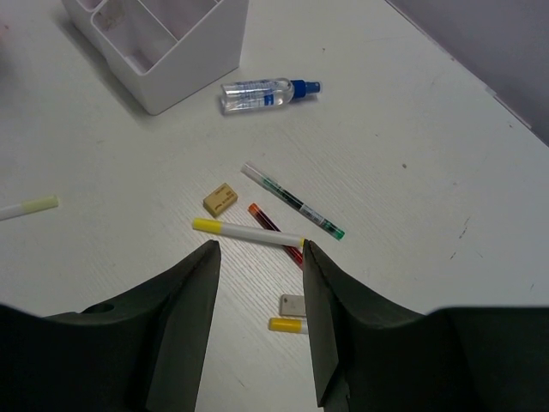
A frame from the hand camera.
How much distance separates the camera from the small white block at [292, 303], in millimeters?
348 mm
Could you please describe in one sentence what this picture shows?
A black two-fingered gripper is over a pale tabletop scattered with pens, markers, small blocks and a clear bottle with a blue top, with part of a white divided container at the upper left.
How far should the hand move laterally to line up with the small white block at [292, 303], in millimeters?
right: 24 mm
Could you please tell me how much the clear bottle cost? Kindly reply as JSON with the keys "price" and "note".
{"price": null, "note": "I can't tell what the bottle cost from the photo."}
